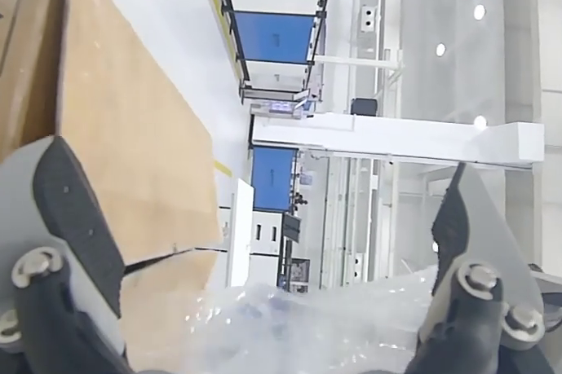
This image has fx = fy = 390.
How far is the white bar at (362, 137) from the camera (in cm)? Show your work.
Actual size ≈ 411.4 cm
Opposite edges: (253, 132), (543, 146)
Size in pixels = √((543 − 253)² + (146 − 132)²) = 290 px
Distance = focal length × actual size / size in pixels = 390 × 411.4 / 290 = 553.3 cm
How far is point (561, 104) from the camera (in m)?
5.08
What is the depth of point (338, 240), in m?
7.04
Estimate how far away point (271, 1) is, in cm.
378.5
